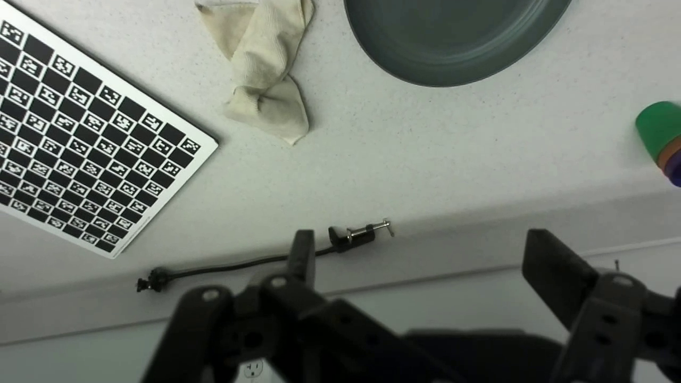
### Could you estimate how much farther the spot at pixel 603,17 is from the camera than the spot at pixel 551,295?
13.1 in

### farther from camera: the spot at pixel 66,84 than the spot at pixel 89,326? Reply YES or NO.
NO

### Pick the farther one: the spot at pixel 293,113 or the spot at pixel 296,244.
The spot at pixel 293,113

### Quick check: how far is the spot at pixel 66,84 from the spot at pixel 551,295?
23.8 in

